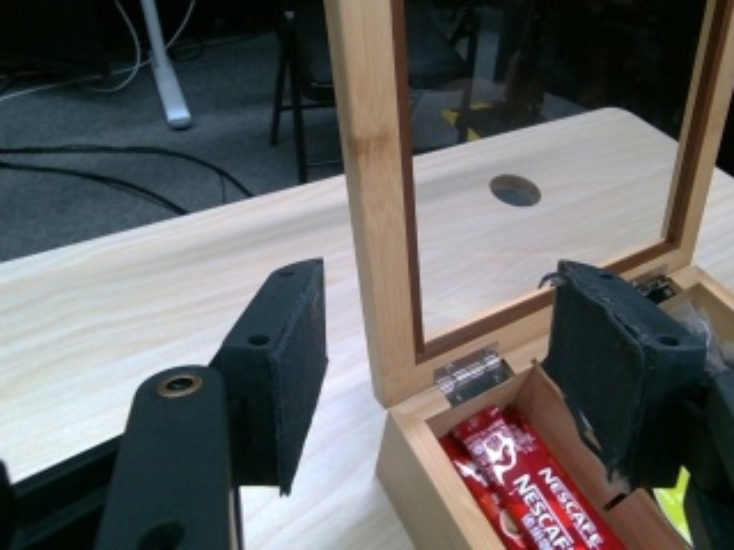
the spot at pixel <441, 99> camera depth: 18.4 cm
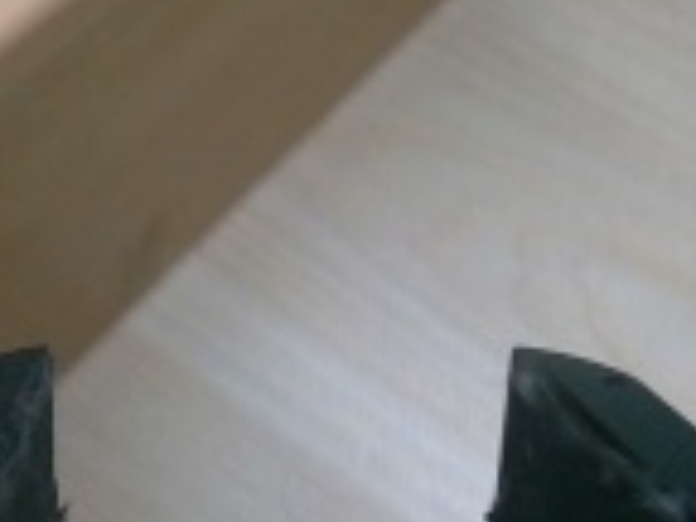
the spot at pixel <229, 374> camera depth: 19.4 cm
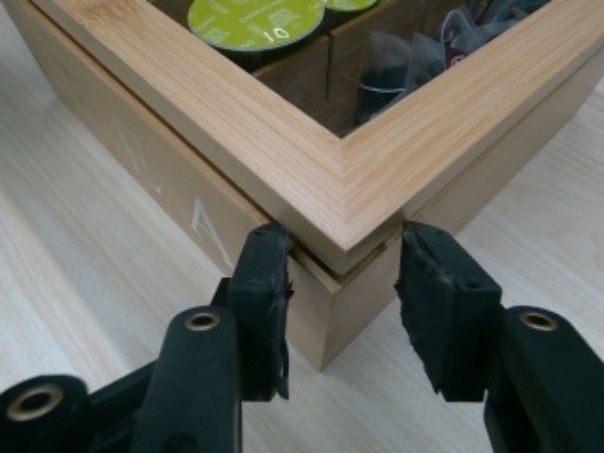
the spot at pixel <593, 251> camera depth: 19.6 cm
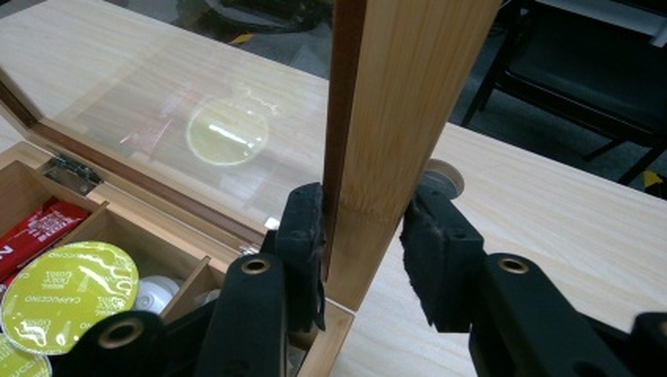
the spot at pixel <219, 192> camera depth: 29.1 cm
